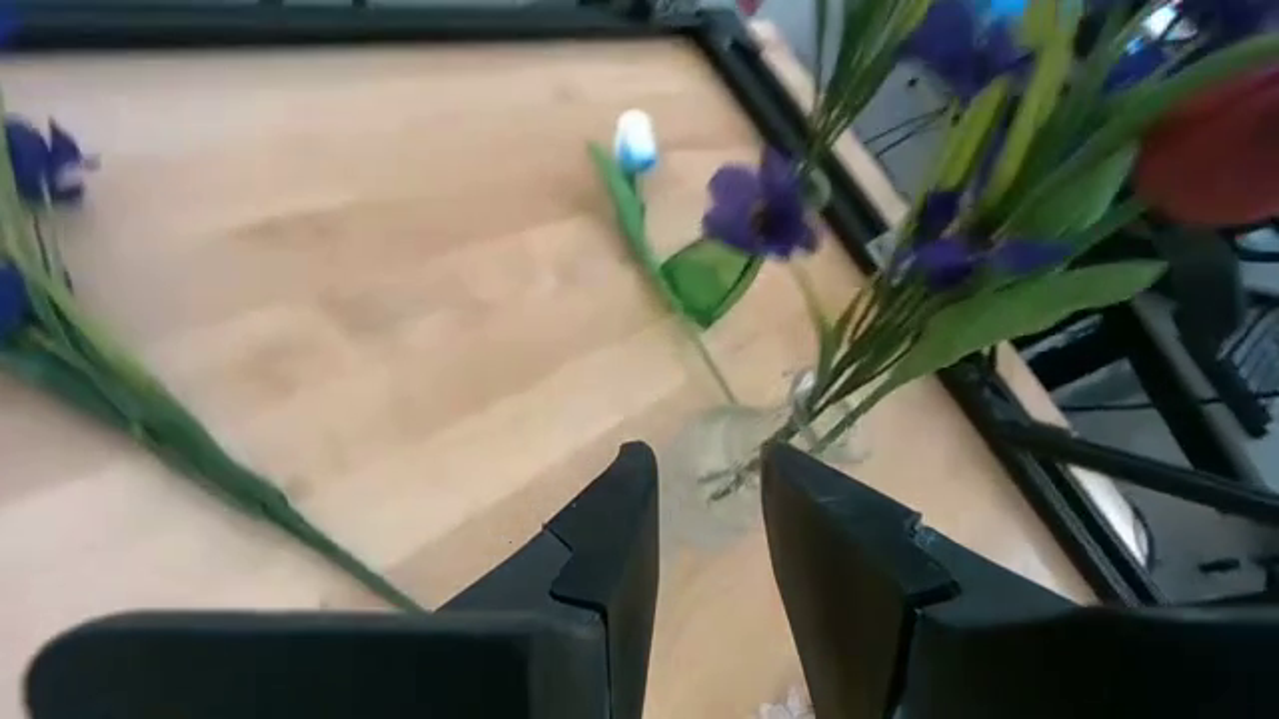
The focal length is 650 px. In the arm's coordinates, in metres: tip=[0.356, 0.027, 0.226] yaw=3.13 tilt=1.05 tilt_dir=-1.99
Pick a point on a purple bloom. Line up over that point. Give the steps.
Purple bloom: at (50, 162)
Going straight down, the gripper lands at: (354, 659)
Error right in the image ≈ -0.181 m
Error up in the image ≈ 0.193 m
Image right, in the arm's axes = (cos(yaw), sin(yaw)) = (cos(3.13), sin(3.13)) = (-1.000, 0.012)
Image up, in the arm's axes = (-sin(yaw), cos(yaw)) = (-0.012, -1.000)
Move = error right · image right + error up · image up = -0.181 · (-1.000, 0.012) + 0.193 · (-0.012, -1.000) = (0.179, -0.195) m
Target = tip + move = (0.356, 0.027) + (0.179, -0.195) = (0.535, -0.168) m
Distance to move = √(0.179² + (-0.195)²) = 0.265 m
Lined up before moving (within 0.02 m)? 0.265 ≥ 0.02, so no
